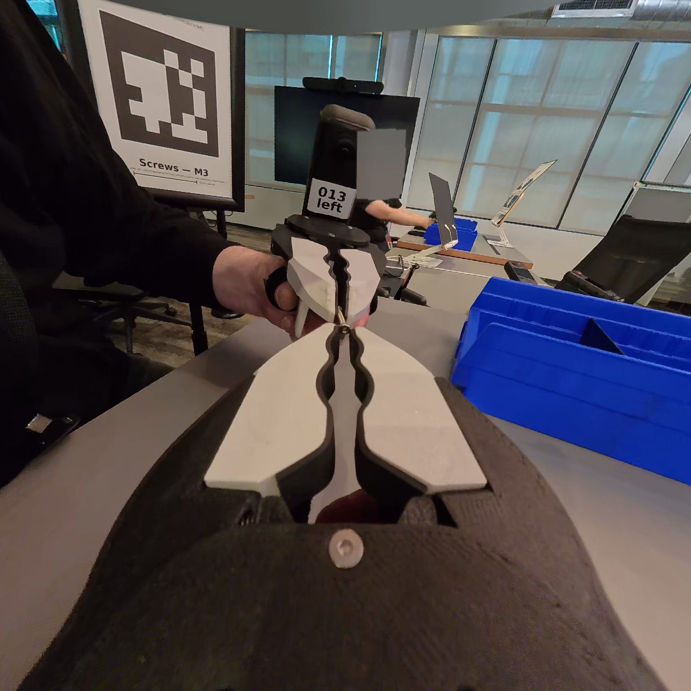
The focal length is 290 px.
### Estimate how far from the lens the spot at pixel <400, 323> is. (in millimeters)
493 mm.

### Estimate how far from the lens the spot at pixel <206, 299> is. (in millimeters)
368 mm.

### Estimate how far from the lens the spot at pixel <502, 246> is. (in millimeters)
2022 mm.

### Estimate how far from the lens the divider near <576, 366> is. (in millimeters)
242 mm.

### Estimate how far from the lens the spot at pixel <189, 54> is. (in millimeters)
472 mm.

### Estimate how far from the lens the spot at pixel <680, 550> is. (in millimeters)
199 mm.

